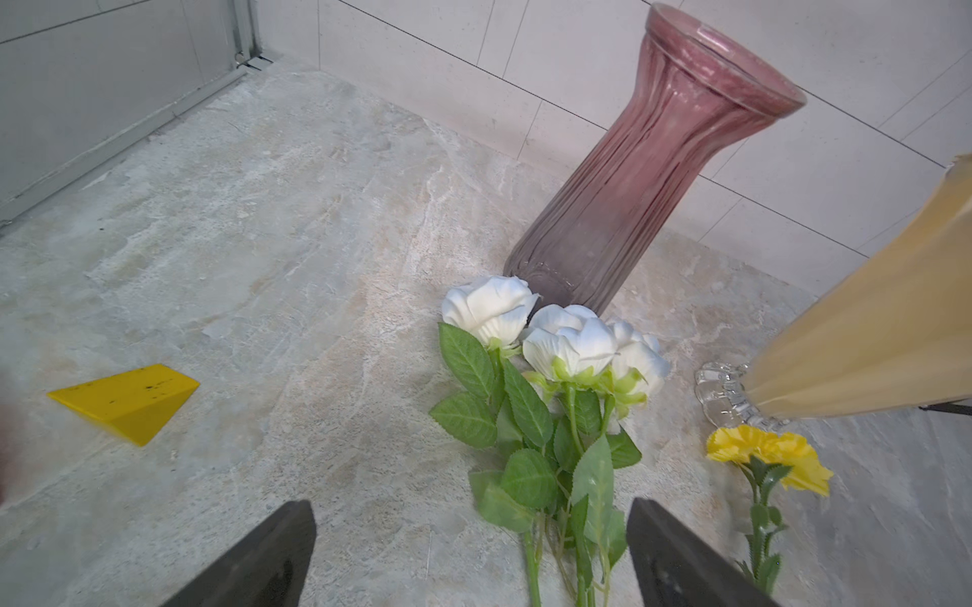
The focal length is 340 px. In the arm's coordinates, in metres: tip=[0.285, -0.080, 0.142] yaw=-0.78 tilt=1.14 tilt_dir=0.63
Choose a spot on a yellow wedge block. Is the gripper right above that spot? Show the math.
Yellow wedge block: pixel (129, 401)
Where the gripper would land: (398, 551)
Gap right in the image: about -0.147 m
Gap up in the image: about 0.057 m
Image right, in the arm's axes = (cos(yaw), sin(yaw)) = (cos(-0.78), sin(-0.78)) = (0.711, -0.703)
Image up, in the arm's axes = (-sin(yaw), cos(yaw)) = (0.703, 0.711)
Move = gap right * image right + gap up * image up = -0.147 * (0.711, -0.703) + 0.057 * (0.703, 0.711) = (-0.064, 0.144) m
Goal = tip + move = (0.285, -0.080) + (-0.064, 0.144) = (0.221, 0.064) m
Distance to move = sqrt((-0.064)^2 + 0.144^2) = 0.158 m
Lined up (within 0.02 m)? 0.158 >= 0.02, so no
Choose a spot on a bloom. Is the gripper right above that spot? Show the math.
Bloom: pixel (487, 306)
Where the gripper would land: (398, 551)
Gap right in the image: about 0.040 m
Gap up in the image: about 0.139 m
Image right, in the arm's axes = (cos(yaw), sin(yaw)) = (cos(-0.78), sin(-0.78)) = (0.711, -0.703)
Image up, in the arm's axes = (-sin(yaw), cos(yaw)) = (0.703, 0.711)
Move = gap right * image right + gap up * image up = 0.040 * (0.711, -0.703) + 0.139 * (0.703, 0.711) = (0.126, 0.071) m
Goal = tip + move = (0.285, -0.080) + (0.126, 0.071) = (0.411, -0.009) m
Distance to move = sqrt(0.126^2 + 0.071^2) = 0.145 m
Lined up (within 0.02 m)? 0.145 >= 0.02, so no
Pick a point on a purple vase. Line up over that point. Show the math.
Purple vase: pixel (710, 93)
Where the gripper would land: (398, 551)
Gap right in the image: about 0.114 m
Gap up in the image: about 0.183 m
Image right, in the arm's axes = (cos(yaw), sin(yaw)) = (cos(-0.78), sin(-0.78)) = (0.711, -0.703)
Image up, in the arm's axes = (-sin(yaw), cos(yaw)) = (0.703, 0.711)
Move = gap right * image right + gap up * image up = 0.114 * (0.711, -0.703) + 0.183 * (0.703, 0.711) = (0.210, 0.050) m
Goal = tip + move = (0.285, -0.080) + (0.210, 0.050) = (0.495, -0.030) m
Distance to move = sqrt(0.210^2 + 0.050^2) = 0.216 m
Lined up before moving (within 0.02 m)? 0.216 >= 0.02, so no
